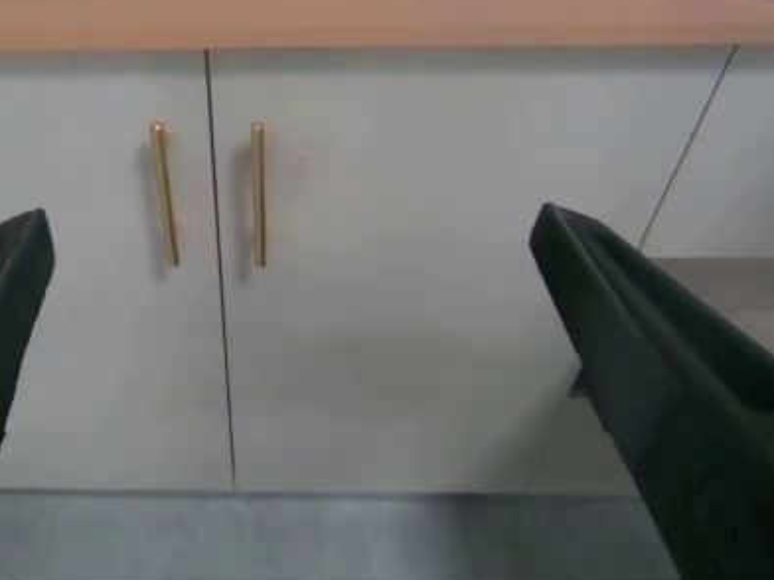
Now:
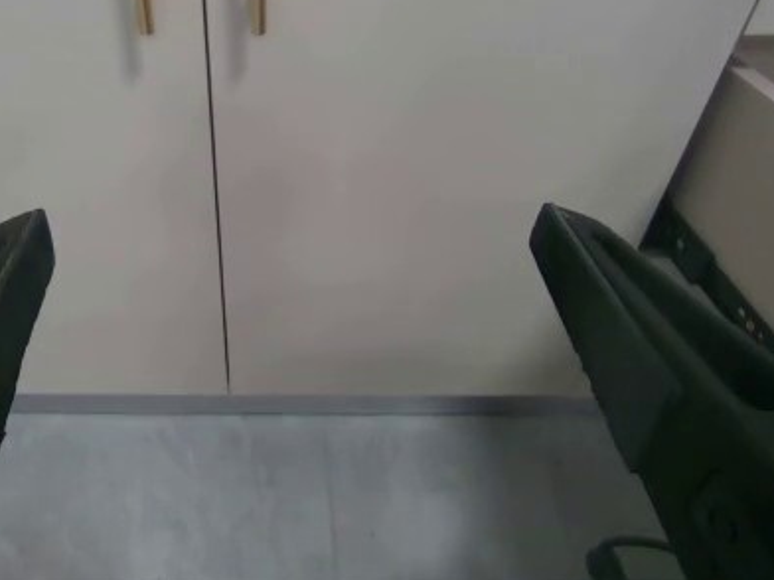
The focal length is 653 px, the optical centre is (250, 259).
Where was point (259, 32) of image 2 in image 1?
[261, 265]
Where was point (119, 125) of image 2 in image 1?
[149, 310]
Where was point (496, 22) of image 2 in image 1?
[448, 249]
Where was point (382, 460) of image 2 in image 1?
[365, 539]
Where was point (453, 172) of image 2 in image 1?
[417, 342]
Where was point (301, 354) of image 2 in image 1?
[295, 460]
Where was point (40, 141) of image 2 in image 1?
[85, 319]
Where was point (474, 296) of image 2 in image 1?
[439, 423]
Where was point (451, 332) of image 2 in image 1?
[421, 447]
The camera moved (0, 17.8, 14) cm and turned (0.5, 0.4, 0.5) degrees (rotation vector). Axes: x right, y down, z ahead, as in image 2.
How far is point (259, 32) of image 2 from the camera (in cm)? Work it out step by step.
Same point in image 1: (261, 265)
Lens distortion: small
With the camera's turn undone = (261, 265) rotated by (-0.5, -0.4, -0.5) degrees = (257, 271)
Parallax in y = 271 - 32 = 239 px
Pixels from centre = 271 - 259 = 12 px
Depth = (focal length · move down - pixels from centre · move ahead) / parallax = (653 · 17.8 - 12 · 14) / 239 = (11623.4 - 168) / 239 = 11455.4 / 239 = 47.9 cm
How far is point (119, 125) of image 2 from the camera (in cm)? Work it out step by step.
Same point in image 1: (149, 310)
Lens distortion: small
With the camera's turn undone = (149, 310) rotated by (-0.5, -0.4, -0.5) degrees = (145, 317)
Parallax in y = 317 - 125 = 192 px
Pixels from centre = 317 - 259 = 58 px
Depth = (focal length · move down - pixels from centre · move ahead) / parallax = (653 · 17.8 - 58 · 14) / 192 = (11623.4 - 812) / 192 = 10811.4 / 192 = 56.3 cm
